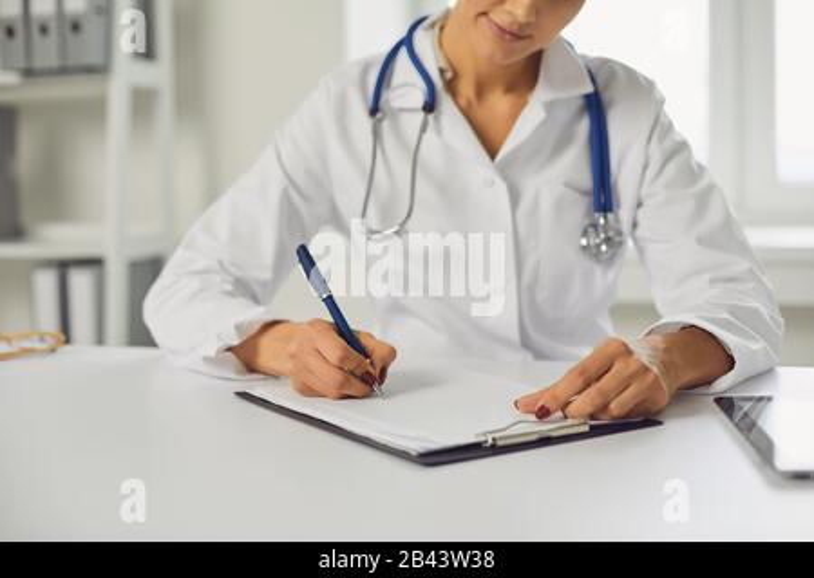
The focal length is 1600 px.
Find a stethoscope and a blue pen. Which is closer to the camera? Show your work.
Stethoscope: at (603, 190), depth ≈ 158.9 cm
Blue pen: at (331, 306), depth ≈ 129.4 cm
Depths: 129.4 < 158.9
Answer: blue pen
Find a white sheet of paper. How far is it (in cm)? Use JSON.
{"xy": [420, 409], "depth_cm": 120.0}
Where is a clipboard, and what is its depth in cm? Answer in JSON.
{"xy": [463, 450], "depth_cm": 109.6}
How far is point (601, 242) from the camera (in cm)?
158.8
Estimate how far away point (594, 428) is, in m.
1.160
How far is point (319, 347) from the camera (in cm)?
128.5
